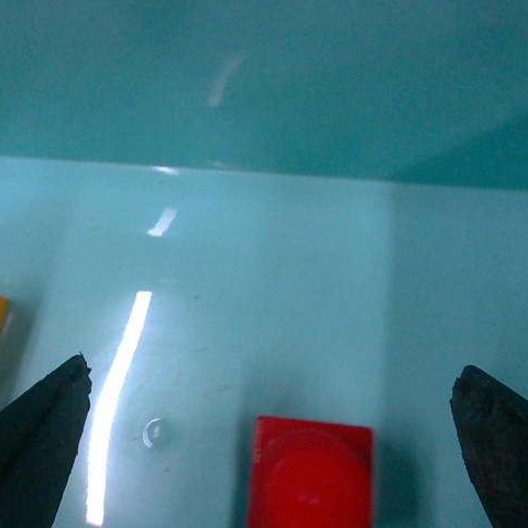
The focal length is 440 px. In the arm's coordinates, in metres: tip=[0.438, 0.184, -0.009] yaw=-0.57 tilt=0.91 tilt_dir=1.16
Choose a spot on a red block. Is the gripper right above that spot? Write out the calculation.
Red block: at (311, 472)
Going straight down, the gripper lands at: (289, 398)
Error right in the image ≈ 0.008 m
Error up in the image ≈ -0.020 m
Image right, in the arm's axes = (cos(yaw), sin(yaw)) = (cos(-0.57), sin(-0.57)) = (0.842, -0.540)
Image up, in the arm's axes = (-sin(yaw), cos(yaw)) = (0.540, 0.842)
Move = error right × image right + error up × image up = 0.008 × (0.842, -0.540) + (-0.020) × (0.540, 0.842) = (-0.004, -0.021) m
Goal = tip + move = (0.438, 0.184) + (-0.004, -0.021) = (0.434, 0.163) m
Length of the move = √((-0.004)² + (-0.021)²) = 0.021 m
Lined up (within 0.02 m)? 0.021 ≥ 0.02, so no
